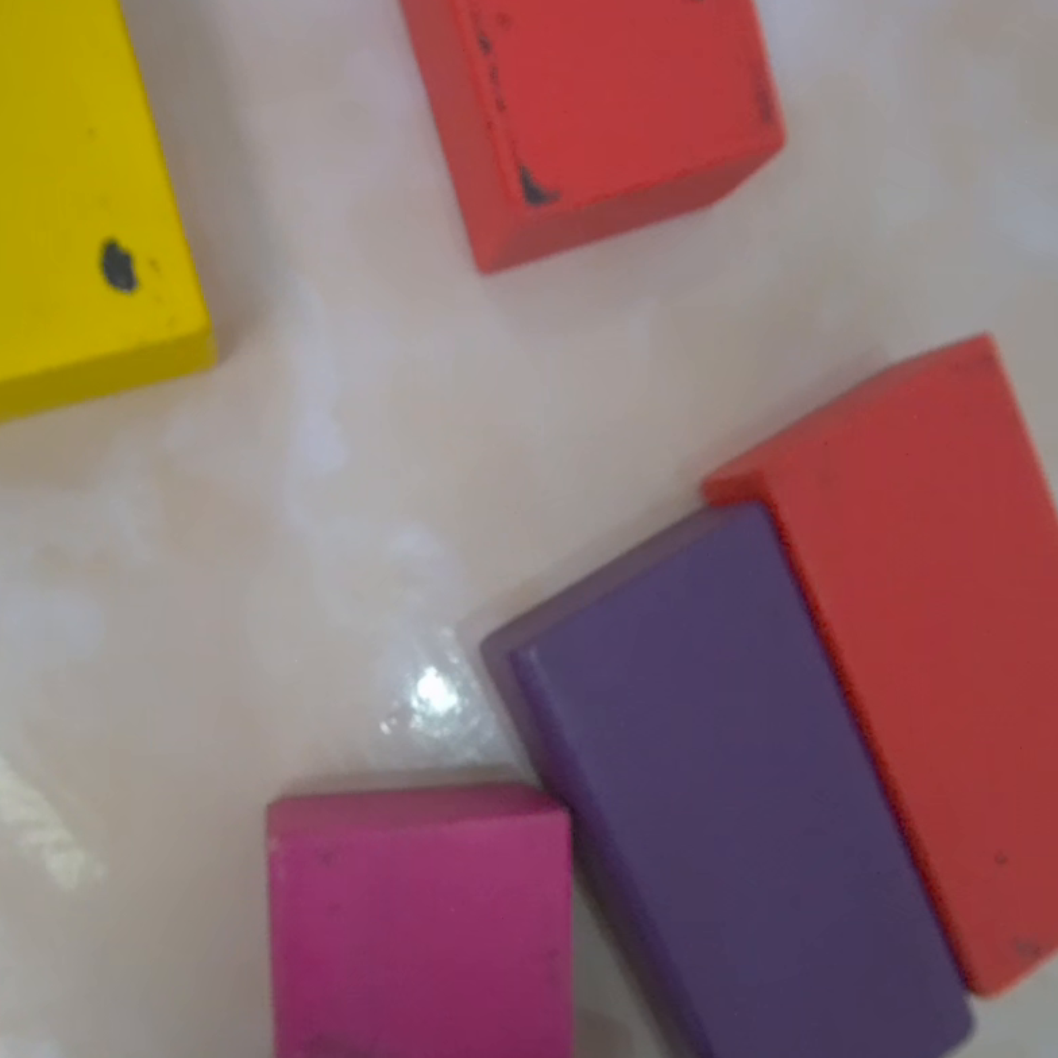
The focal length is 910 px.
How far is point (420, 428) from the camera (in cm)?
9.6
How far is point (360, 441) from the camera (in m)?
0.09
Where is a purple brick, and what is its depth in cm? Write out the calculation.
Pixel: (664, 680)
Endpoints: (605, 908), (875, 779)
Span in the image = sqrt((875 - 605)**2 + (908 - 779)**2) = 299 px
Real span ~ 3.1 cm
Depth = focal length * real span / span in the image = 910 * 3.1 / 299 = 9.4 cm
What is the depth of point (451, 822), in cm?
8.1
